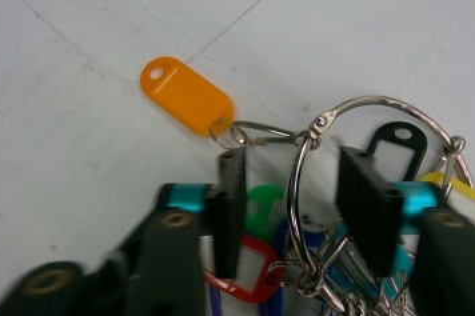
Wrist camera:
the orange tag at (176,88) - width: 2.1 centimeters
